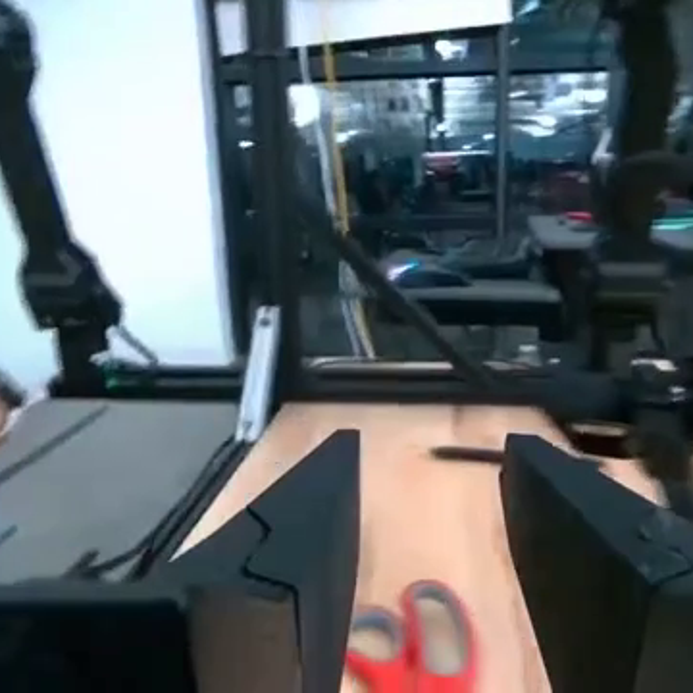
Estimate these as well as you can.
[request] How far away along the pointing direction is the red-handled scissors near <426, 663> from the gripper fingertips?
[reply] 14.0 cm
